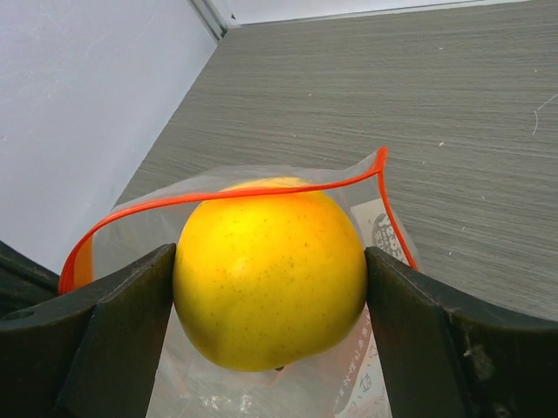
### Planning a pinch grasp on the yellow fruit at (270, 267): how wide is it, in centimeters? Answer in a sentence.
That'd be about 7.3 centimeters.

### How far does the camera sit from the yellow fruit at (270, 267), in centimeters? Tell me briefly.
Close to 11.3 centimeters.

